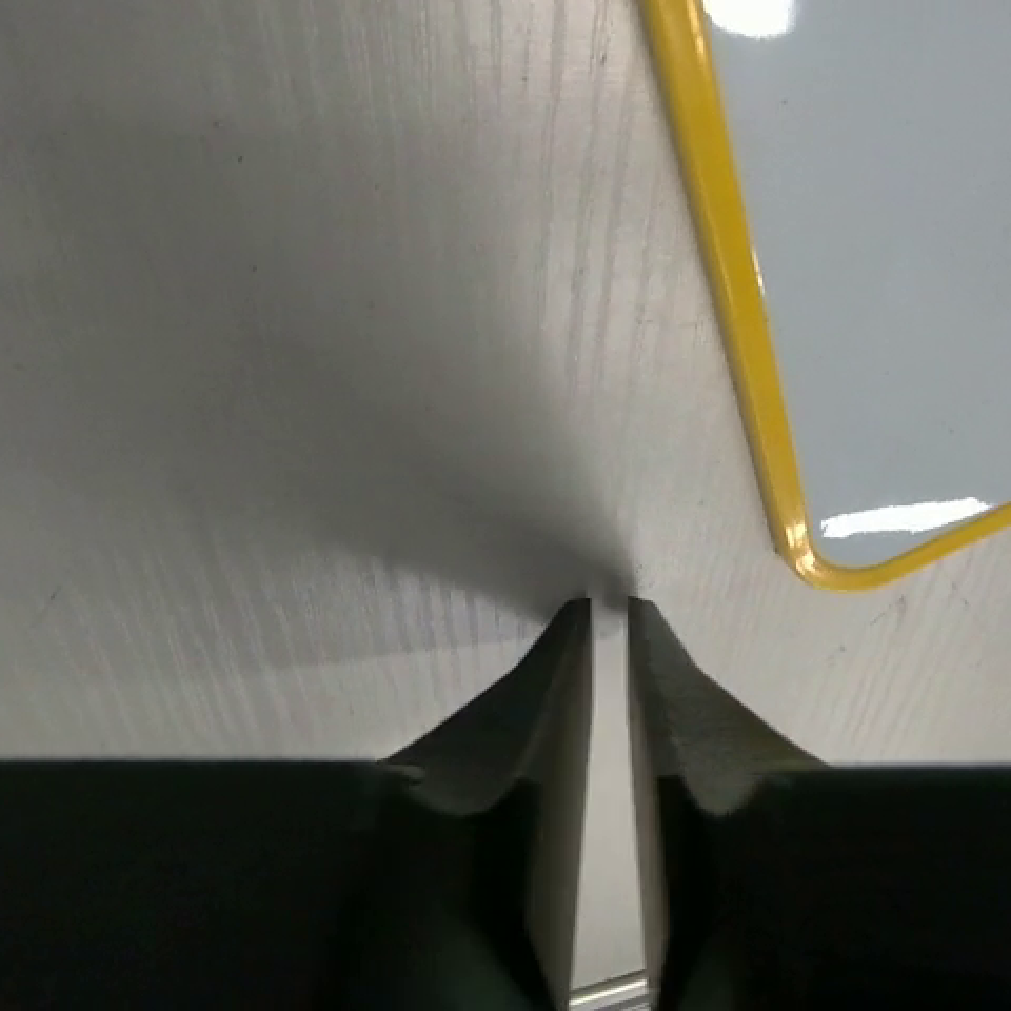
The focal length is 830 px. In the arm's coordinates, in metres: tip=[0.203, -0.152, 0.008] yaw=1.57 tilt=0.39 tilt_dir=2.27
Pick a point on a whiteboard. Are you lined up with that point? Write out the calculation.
Whiteboard: pixel (997, 215)
Where the gripper would land: (603, 607)
Error right in the picture ≈ 0.063 m
Error up in the picture ≈ 0.065 m
Picture right, in the arm's axes = (cos(yaw), sin(yaw)) = (cos(1.57), sin(1.57)) = (0.001, 1.000)
Picture up, in the arm's axes = (-sin(yaw), cos(yaw)) = (-1.000, 0.001)
Move = error right × picture right + error up × picture up = 0.063 × (0.001, 1.000) + 0.065 × (-1.000, 0.001) = (-0.065, 0.063) m
Goal = tip + move = (0.203, -0.152) + (-0.065, 0.063) = (0.138, -0.089) m
Length of the move = √((-0.065)² + 0.063²) = 0.091 m
Lined up (within 0.02 m)? 0.091 ≥ 0.02, so no
